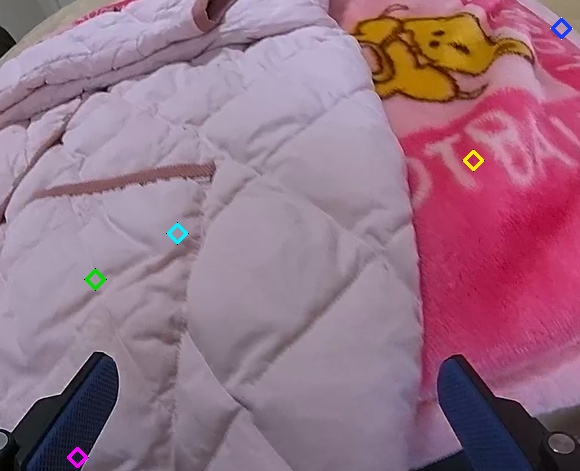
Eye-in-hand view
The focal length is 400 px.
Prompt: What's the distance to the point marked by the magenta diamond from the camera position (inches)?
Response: 3.0 inches

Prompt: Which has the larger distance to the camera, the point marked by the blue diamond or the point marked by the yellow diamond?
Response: the point marked by the blue diamond

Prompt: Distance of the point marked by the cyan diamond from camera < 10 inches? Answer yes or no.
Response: yes

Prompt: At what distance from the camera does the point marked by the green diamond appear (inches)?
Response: 6.5 inches

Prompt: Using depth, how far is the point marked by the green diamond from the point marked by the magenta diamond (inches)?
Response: 4.0 inches

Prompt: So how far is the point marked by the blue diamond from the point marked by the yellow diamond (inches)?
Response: 12.4 inches

